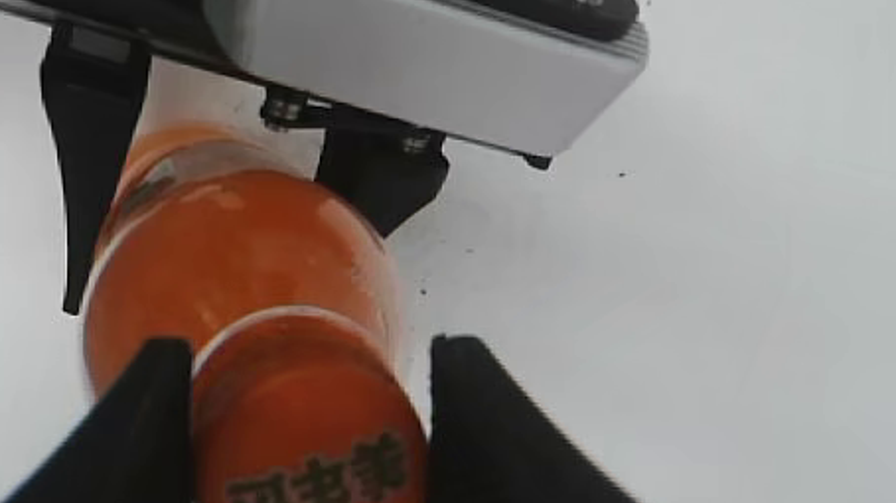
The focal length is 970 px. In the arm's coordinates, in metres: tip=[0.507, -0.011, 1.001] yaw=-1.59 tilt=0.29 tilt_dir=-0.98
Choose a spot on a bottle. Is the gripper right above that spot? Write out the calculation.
Bottle: at (233, 255)
Going straight down, the gripper lands at: (315, 412)
Error right in the picture ≈ 0.000 m
Error up in the picture ≈ 0.004 m
Picture right, in the arm's axes = (cos(yaw), sin(yaw)) = (cos(-1.59), sin(-1.59)) = (-0.019, -1.000)
Picture up, in the arm's axes = (-sin(yaw), cos(yaw)) = (1.000, -0.019)
Move = error right × picture right + error up × picture up = 0.000 × (-0.019, -1.000) + 0.004 × (1.000, -0.019) = (0.004, 0.000) m
Goal = tip + move = (0.507, -0.011) + (0.004, 0.000) = (0.511, -0.011) m
Distance to move = √(0.004² + 0.000²) = 0.004 m
Lined up (within 0.02 m)? 0.004 < 0.02, so yes
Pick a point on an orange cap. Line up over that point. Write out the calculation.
Orange cap: at (308, 436)
Going straight down, the gripper lands at: (315, 412)
Error right in the picture ≈ -0.002 m
Error up in the picture ≈ 0.000 m
Picture right, in the arm's axes = (cos(yaw), sin(yaw)) = (cos(-1.59), sin(-1.59)) = (-0.019, -1.000)
Picture up, in the arm's axes = (-sin(yaw), cos(yaw)) = (1.000, -0.019)
Move = error right × picture right + error up × picture up = -0.002 × (-0.019, -1.000) + 0.000 × (1.000, -0.019) = (0.000, 0.002) m
Goal = tip + move = (0.507, -0.011) + (0.000, 0.002) = (0.507, -0.009) m
Distance to move = √(0.000² + 0.002²) = 0.002 m
Already lined up (within 0.02 m)? 0.002 < 0.02, so yes
